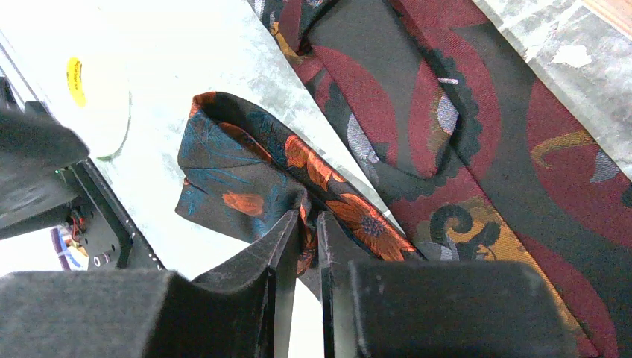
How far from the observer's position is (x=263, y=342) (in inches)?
2.57

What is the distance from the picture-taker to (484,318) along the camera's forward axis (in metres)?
0.030

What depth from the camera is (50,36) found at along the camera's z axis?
28.8 centimetres

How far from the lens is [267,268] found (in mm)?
81

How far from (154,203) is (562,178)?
0.815 feet

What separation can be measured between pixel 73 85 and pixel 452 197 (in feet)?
1.017

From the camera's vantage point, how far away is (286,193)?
14.1 centimetres

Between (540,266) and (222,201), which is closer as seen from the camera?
(540,266)

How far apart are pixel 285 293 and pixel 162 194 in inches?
6.84

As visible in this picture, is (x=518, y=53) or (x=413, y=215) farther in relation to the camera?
(x=413, y=215)

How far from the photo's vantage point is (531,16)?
0.097 meters

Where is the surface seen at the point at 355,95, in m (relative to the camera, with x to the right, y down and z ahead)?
(0.013, -0.030, 0.121)

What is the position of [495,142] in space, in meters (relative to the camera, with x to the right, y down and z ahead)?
(0.057, -0.012, 0.106)

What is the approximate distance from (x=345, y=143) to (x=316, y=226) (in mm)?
38

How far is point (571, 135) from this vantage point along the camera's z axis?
9.3cm

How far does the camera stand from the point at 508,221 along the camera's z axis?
0.108m

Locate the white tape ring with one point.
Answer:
[100,112]

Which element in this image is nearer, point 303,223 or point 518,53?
point 518,53

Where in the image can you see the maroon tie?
(477, 149)
